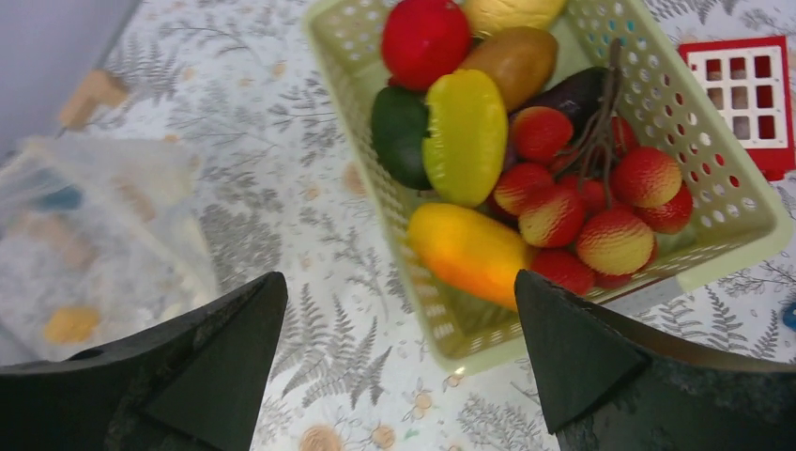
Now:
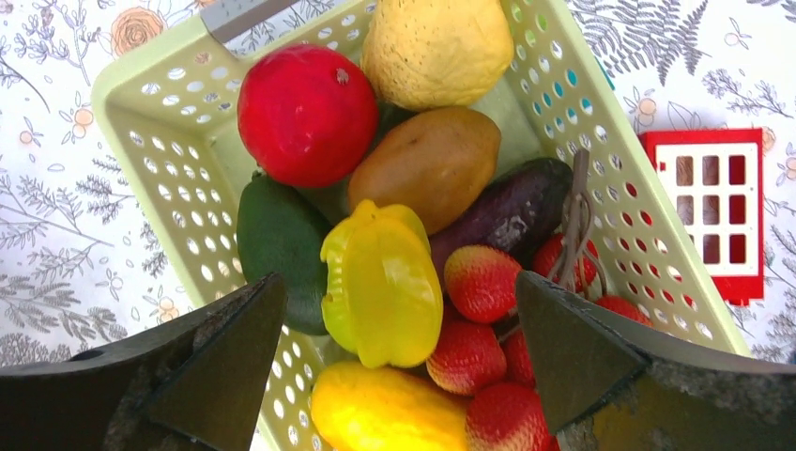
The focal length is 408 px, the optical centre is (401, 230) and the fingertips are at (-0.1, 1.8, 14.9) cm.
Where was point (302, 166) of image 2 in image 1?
[418, 65]
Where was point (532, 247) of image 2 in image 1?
[583, 119]
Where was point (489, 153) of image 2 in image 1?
[548, 49]
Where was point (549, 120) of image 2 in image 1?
[599, 42]
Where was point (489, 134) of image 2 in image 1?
[548, 38]
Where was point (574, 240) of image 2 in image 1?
[609, 97]
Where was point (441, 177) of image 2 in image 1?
[511, 60]
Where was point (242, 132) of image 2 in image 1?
[382, 48]
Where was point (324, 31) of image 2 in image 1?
out of view
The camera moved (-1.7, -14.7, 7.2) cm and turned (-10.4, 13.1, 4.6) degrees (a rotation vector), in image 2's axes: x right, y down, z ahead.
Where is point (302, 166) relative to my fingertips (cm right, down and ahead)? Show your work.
Same point in image 1: (418, 65)
Lens distortion: small
Without the rotation = (418, 65) rotated by (10.4, -13.1, -4.6) degrees = (302, -31)
Parallax in y = -31 - 166 = -197 px
Pixels from centre = -31 - 230 = -261 px
Depth = (focal length × move down - pixels from centre × move ahead) / parallax = (408 × (-14.7) - (-261) × 7.2) / (-197) = (-5997.6 - (-1879.2)) / (-197) = -4118.4 / (-197) = 20.9 cm
Right of the camera = (x - centre x) × depth / focal length = (302 - 401) × 20.9 / 408 = -5.1 cm
Down from the camera = (y - centre y) × depth / focal length = (166 - 230) × 20.9 / 408 = -3.3 cm
From the fingertips = (right, down, depth) - fingertips = (-5.1, -3.3, 20.9) - (-0.1, 1.8, 14.9) = (-5.0, -5.1, 6.0) cm
Between the fingers? no
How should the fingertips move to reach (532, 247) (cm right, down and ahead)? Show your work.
Same point in image 1: (583, 119)
Lens distortion: small
Without the rotation = (583, 119) rotated by (10.4, -13.1, -4.6) degrees = (476, 35)
Parallax in y = 35 - 247 = -212 px
Pixels from centre = 35 - 230 = -195 px
Depth = (focal length × move down - pixels from centre × move ahead) / parallax = (408 × (-14.7) - (-195) × 7.2) / (-212) = (-5997.6 - (-1404)) / (-212) = -4593.6 / (-212) = 21.7 cm
Right of the camera = (x - centre x) × depth / focal length = (532 - 401) × 21.7 / 408 = 7.0 cm
Down from the camera = (y - centre y) × depth / focal length = (247 - 230) × 21.7 / 408 = 0.9 cm
From the fingertips = (right, down, depth) - fingertips = (7.0, 0.9, 21.7) - (-0.1, 1.8, 14.9) = (7.1, -0.9, 6.8) cm
Between the fingers? no
